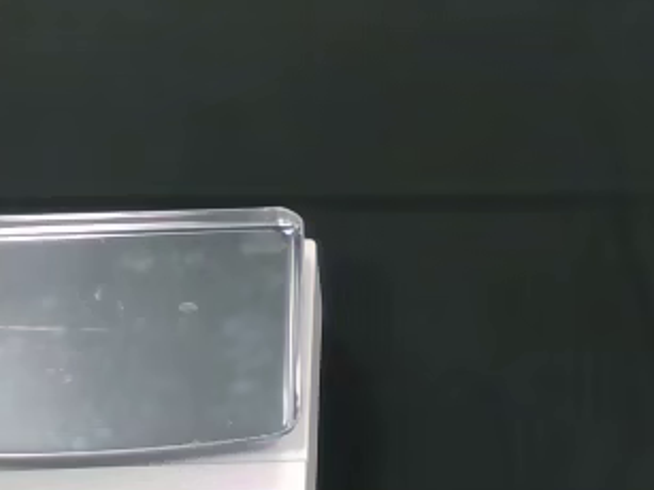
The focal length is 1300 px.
more distant: pixel [369, 56] or pixel [218, 327] = Pixel [369, 56].
pixel [322, 395] distance from lens = 683 mm.
measured depth of pixel [435, 378] = 689 mm.
point-to-point distance pixel [369, 56]–pixel [493, 463] = 385 mm.
pixel [493, 463] distance to camera = 643 mm.
